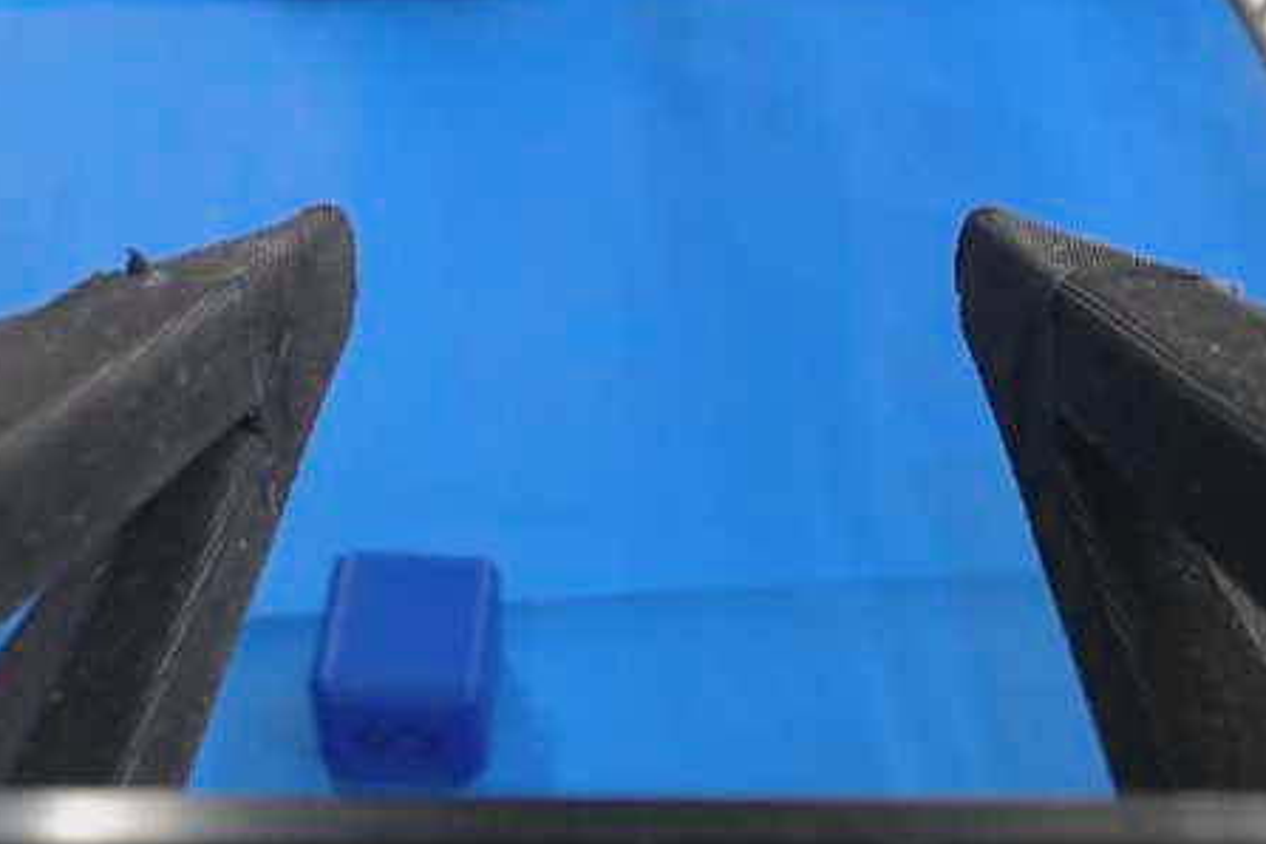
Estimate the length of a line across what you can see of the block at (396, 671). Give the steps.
True span: about 4.4 cm
Endpoints: (313, 669), (500, 675)
Span in pixels = sqrt((500 - 313)^2 + (675 - 669)^2) = 187 px
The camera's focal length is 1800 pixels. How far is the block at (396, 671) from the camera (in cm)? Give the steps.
Distance = focal length * true span / span in pixels = 1800 * 4.4 / 187 = 42.4 cm
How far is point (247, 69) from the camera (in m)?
0.633
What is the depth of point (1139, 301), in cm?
12.8
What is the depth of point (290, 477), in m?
0.153
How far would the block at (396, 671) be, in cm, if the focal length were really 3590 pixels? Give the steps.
Distance = focal length * true span / span in pixels = 3590 * 4.4 / 187 = 84.5 cm
